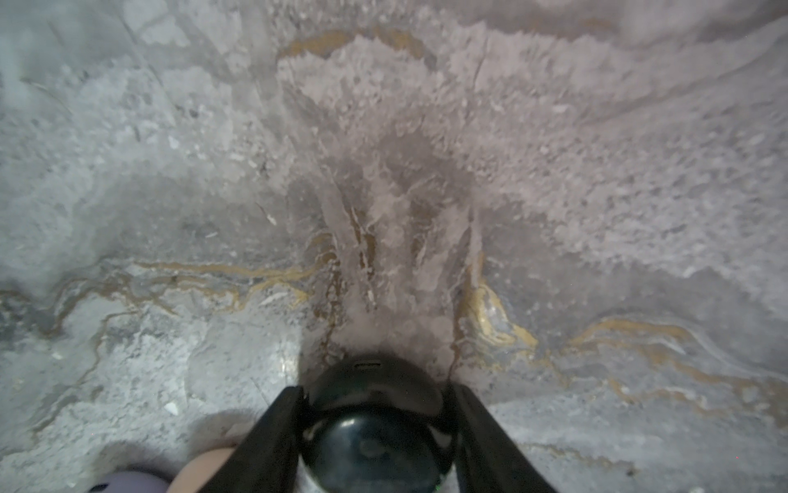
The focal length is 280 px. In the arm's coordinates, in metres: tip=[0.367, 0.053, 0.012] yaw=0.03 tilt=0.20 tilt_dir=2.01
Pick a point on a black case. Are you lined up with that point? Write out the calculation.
Black case: pixel (374, 436)
Going straight down, the gripper lands at: (380, 400)
Offset right in the picture ≈ 0.000 m
Offset up in the picture ≈ 0.007 m (as if seen from straight overhead; perspective puts the point's pixel below the landing spot)
Picture right, in the arm's axes = (cos(yaw), sin(yaw)) = (cos(0.03), sin(0.03)) = (1.000, 0.030)
Picture up, in the arm's axes = (-sin(yaw), cos(yaw)) = (-0.030, 1.000)
Move = offset right * picture right + offset up * picture up = 0.000 * (1.000, 0.030) + 0.007 * (-0.030, 1.000) = (0.000, 0.007) m
New position = tip + move = (0.367, 0.053) + (0.000, 0.007) = (0.367, 0.060) m
Length of the move = sqrt(0.000^2 + 0.007^2) = 0.007 m
Lined up (within 0.02 m)? 0.007 < 0.02, so yes
